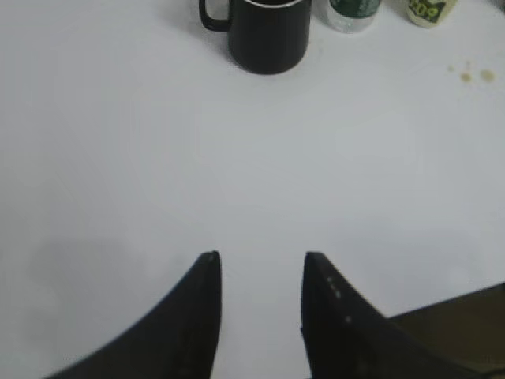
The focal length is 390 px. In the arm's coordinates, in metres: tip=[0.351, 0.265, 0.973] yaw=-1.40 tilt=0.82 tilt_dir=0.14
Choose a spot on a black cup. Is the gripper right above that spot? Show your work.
Black cup: at (267, 31)
Spot straight below the gripper: (247, 336)
Error right in the image ≈ 0.013 m
Error up in the image ≈ 0.272 m
Image right, in the arm's axes = (cos(yaw), sin(yaw)) = (cos(-1.40), sin(-1.40)) = (0.170, -0.985)
Image up, in the arm's axes = (-sin(yaw), cos(yaw)) = (0.985, 0.170)
Move = error right * image right + error up * image up = 0.013 * (0.170, -0.985) + 0.272 * (0.985, 0.170) = (0.270, 0.033) m
Target = tip + move = (0.351, 0.265) + (0.270, 0.033) = (0.621, 0.298) m
Distance to move = sqrt(0.270^2 + 0.033^2) = 0.272 m
Lined up (within 0.02 m)? 0.272 >= 0.02, so no
